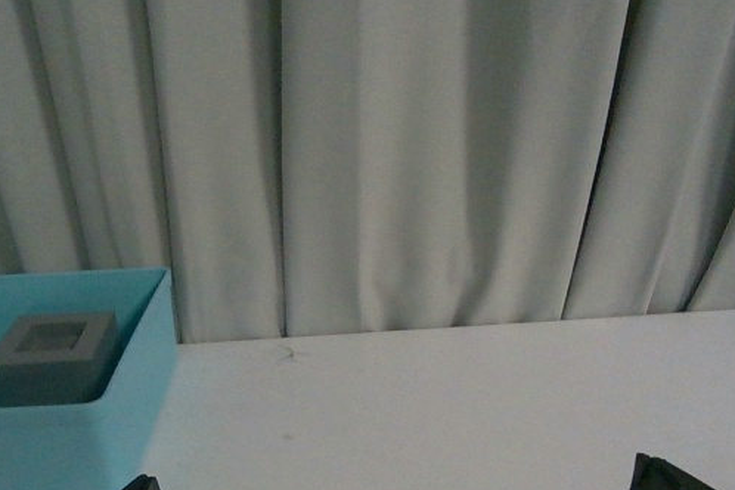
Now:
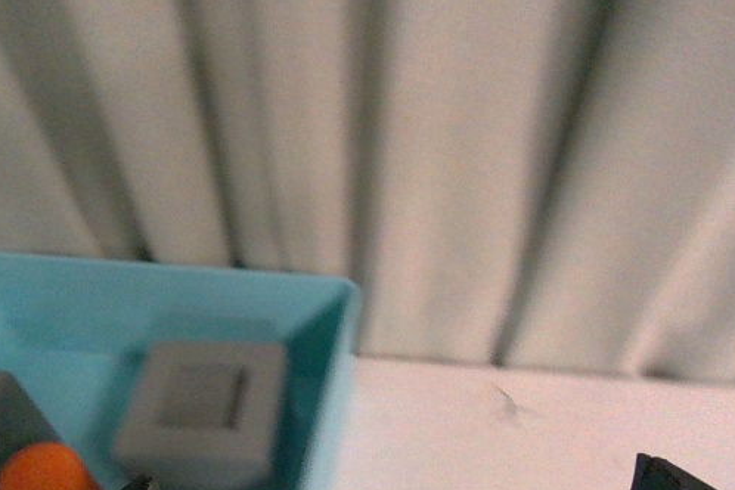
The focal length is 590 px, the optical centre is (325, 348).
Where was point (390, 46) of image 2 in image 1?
[162, 107]
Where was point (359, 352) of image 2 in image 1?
[183, 338]
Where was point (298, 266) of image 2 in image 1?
[128, 267]
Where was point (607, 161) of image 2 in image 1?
[298, 166]
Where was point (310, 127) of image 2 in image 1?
[123, 159]
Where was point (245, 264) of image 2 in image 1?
[91, 269]
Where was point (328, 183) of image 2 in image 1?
[140, 198]
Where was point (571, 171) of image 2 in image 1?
[283, 177]
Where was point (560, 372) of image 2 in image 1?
[325, 334]
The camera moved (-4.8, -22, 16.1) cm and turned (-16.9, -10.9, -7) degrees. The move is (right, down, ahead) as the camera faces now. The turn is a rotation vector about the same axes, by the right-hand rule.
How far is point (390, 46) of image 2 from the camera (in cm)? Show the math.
Match in image 1: (162, 107)
Lens distortion: small
Corrected for the turn = (162, 107) rotated by (16.9, 10.9, 7) degrees = (306, -134)
Shift in y = -134 - 46 = -180 px
Pixels from centre = -134 - 348 = -482 px
Depth = (focal length × move down - pixels from centre × move ahead) / shift = (590 × (-22) - (-482) × 16.1) / (-180) = (-12980 - (-7760.2)) / (-180) = -5219.8 / (-180) = 29.0 cm
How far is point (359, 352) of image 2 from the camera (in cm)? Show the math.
Match in image 1: (183, 338)
Lens distortion: small
Corrected for the turn = (183, 338) rotated by (16.9, 10.9, 7) degrees = (307, 149)
Shift in y = 149 - 352 = -203 px
Pixels from centre = 149 - 348 = -199 px
Depth = (focal length × move down - pixels from centre × move ahead) / shift = (590 × (-22) - (-199) × 16.1) / (-203) = (-12980 - (-3203.9)) / (-203) = -9776.1 / (-203) = 48.2 cm
